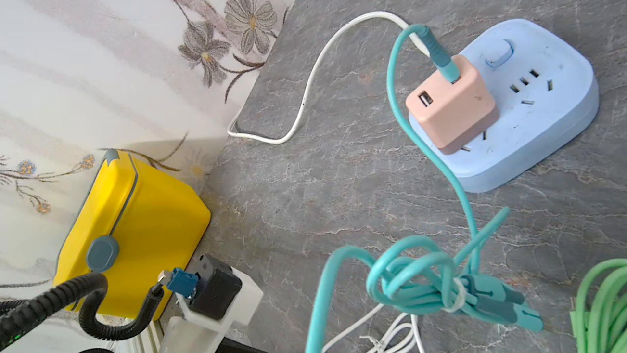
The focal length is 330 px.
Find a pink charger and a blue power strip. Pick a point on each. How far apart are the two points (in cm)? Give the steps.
Pink charger: pixel (451, 101), depth ≈ 19.0 cm
Blue power strip: pixel (549, 109), depth ≈ 19.3 cm
Gap across the image ≈ 5.9 cm
Depth gap = 19.3 - 19.0 = 0.3 cm
Straight-line distance = √(gap across the image² + depth gap²) = √(5.9² + 0.3²) = 5.9 cm
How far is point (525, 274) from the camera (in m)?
0.200
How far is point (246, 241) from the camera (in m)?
0.436
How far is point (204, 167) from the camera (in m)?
0.666
